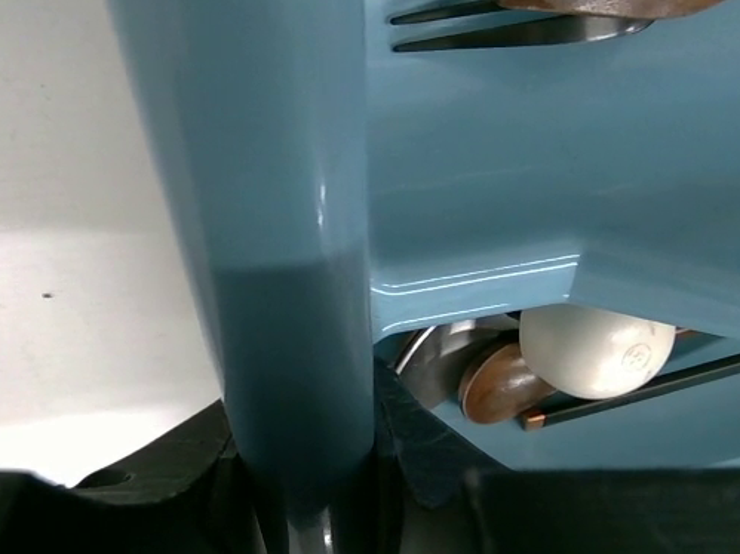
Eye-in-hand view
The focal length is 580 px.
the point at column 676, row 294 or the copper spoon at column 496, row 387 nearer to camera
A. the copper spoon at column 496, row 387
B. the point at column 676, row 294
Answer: B
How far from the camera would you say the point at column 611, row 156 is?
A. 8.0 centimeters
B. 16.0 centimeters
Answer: B
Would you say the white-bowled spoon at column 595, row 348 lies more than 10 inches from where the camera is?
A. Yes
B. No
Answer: B
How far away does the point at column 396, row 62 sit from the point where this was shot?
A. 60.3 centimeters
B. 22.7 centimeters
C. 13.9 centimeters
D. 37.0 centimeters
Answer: C
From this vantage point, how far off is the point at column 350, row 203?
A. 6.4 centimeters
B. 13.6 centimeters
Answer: A
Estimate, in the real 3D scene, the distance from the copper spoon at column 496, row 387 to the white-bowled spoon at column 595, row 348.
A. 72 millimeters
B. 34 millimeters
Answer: B
